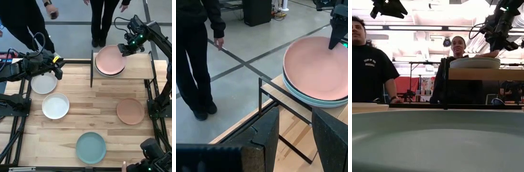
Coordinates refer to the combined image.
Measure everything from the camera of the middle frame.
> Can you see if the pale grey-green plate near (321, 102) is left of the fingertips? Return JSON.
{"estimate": false}
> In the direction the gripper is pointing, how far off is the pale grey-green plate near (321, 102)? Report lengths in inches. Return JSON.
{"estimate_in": 8.4}
